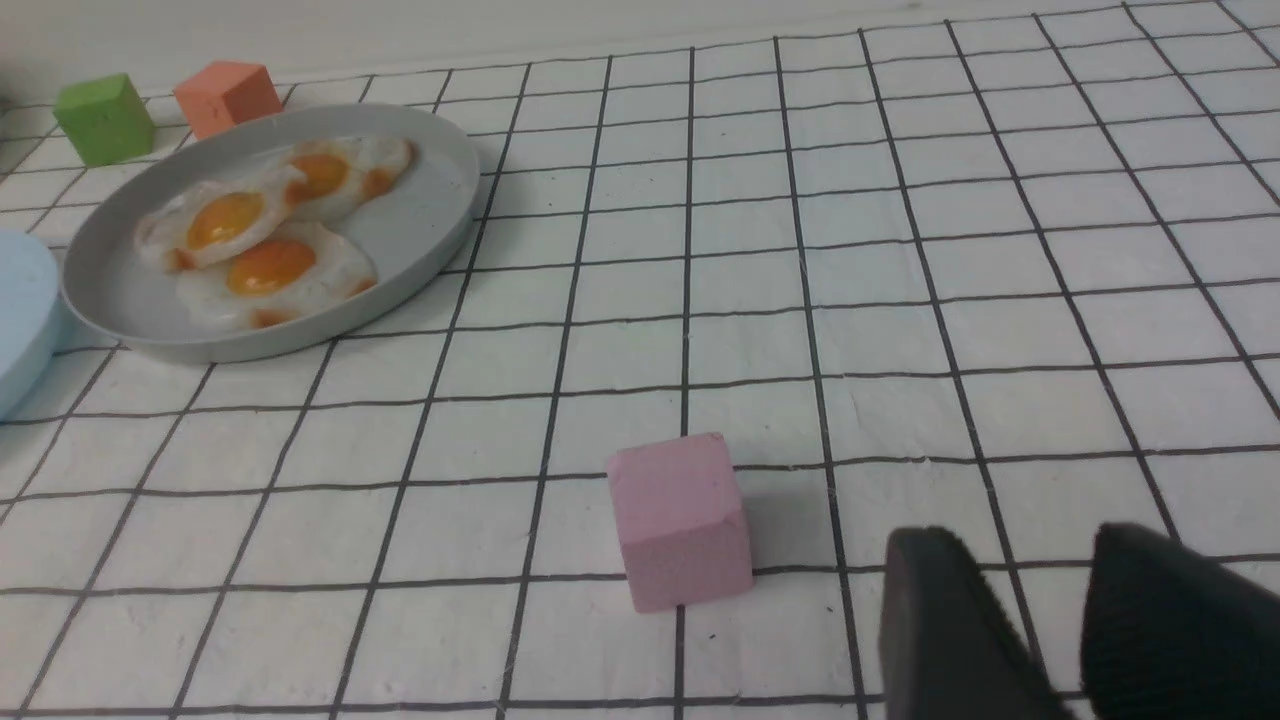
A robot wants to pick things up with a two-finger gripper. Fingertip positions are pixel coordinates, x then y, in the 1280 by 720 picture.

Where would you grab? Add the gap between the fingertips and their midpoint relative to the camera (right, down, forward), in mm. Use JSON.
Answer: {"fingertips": [[587, 559], [777, 524]], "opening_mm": 58, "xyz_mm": [7, 50, 272]}

